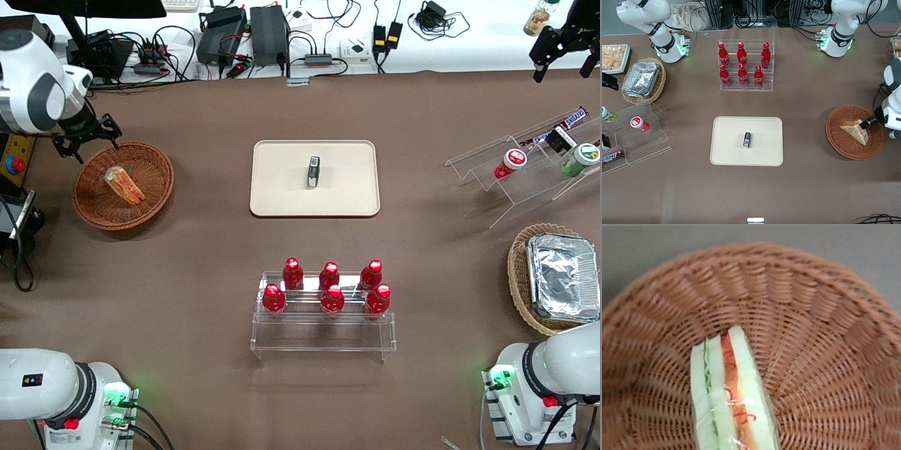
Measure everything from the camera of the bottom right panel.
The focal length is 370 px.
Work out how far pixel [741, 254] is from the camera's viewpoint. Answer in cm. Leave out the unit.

27.9

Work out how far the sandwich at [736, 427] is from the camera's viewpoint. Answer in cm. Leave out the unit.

24.0

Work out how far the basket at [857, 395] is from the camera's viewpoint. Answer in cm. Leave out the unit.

31.7

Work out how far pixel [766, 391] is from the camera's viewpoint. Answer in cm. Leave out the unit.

30.8

